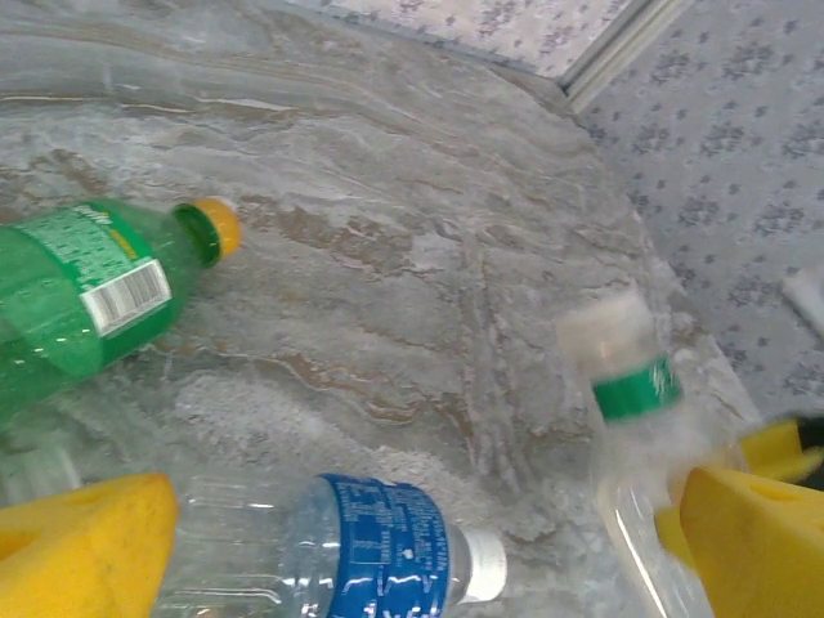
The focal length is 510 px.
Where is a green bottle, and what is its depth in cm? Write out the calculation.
Pixel: (77, 296)
Opposite edges: (53, 211), (134, 349)
Size in pixels = √((134 - 53)² + (349 - 211)²) = 160 px
True size ≈ 5.6 cm
Distance = focal length × true size / size in pixels = 510 × 5.6 / 160 = 17.9 cm
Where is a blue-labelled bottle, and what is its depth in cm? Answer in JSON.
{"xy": [375, 546], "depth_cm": 17.5}
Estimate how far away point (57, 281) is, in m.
0.16
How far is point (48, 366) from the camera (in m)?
0.17
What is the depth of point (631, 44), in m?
0.65
